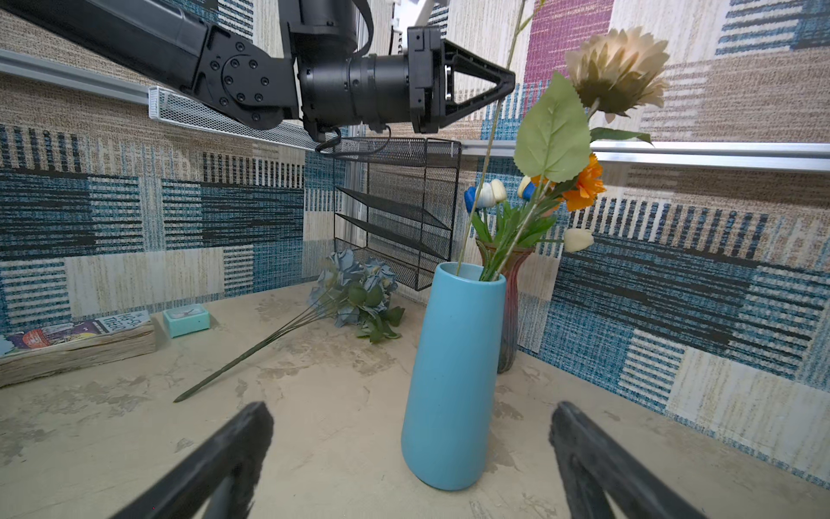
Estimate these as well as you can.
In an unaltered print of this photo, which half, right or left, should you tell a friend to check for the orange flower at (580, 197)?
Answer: right
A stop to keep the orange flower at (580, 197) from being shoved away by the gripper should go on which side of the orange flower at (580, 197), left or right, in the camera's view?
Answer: right
